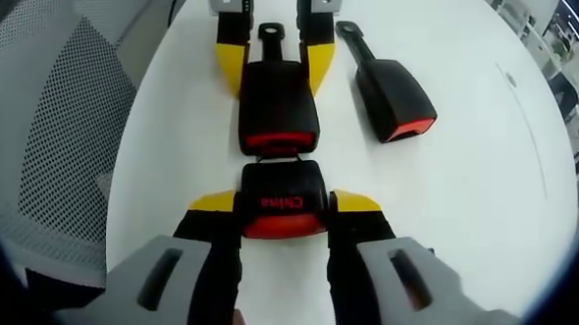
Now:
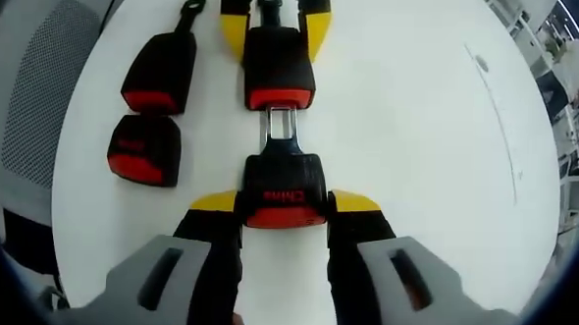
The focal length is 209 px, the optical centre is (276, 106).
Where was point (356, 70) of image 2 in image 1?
[437, 98]
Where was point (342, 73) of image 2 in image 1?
hidden
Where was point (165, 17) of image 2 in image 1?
hidden
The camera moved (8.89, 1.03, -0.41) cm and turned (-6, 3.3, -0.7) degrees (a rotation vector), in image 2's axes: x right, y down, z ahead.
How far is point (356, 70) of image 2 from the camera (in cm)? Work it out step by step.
Match in image 1: (437, 98)
Lens distortion: too large to triangulate
Estimated depth ≈ 19.3 cm
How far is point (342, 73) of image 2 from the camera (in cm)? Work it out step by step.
Match in image 1: hidden, so can't triangulate
Estimated depth ≈ 19.0 cm
